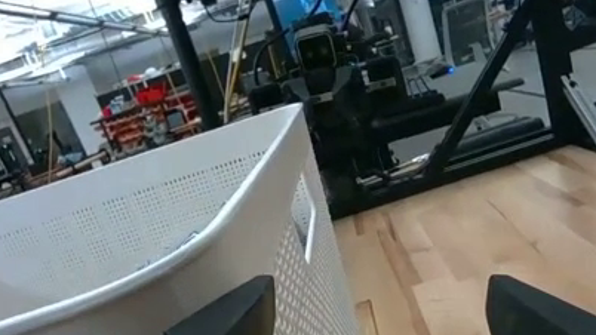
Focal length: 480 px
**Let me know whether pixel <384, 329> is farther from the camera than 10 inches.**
Yes.

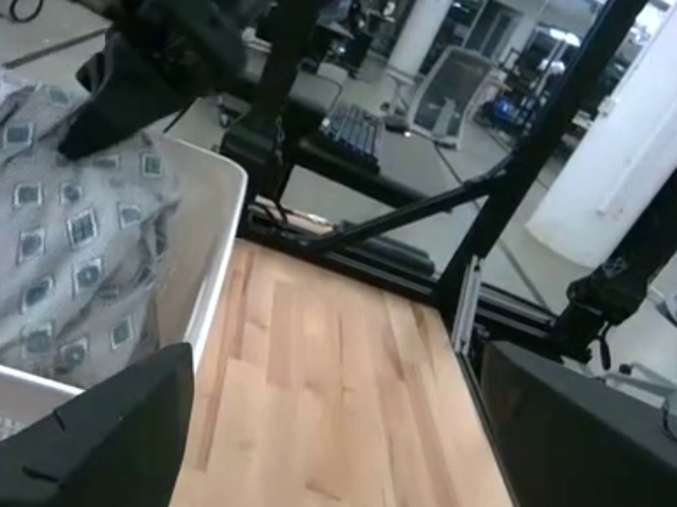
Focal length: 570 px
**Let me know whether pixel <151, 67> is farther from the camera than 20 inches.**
No.

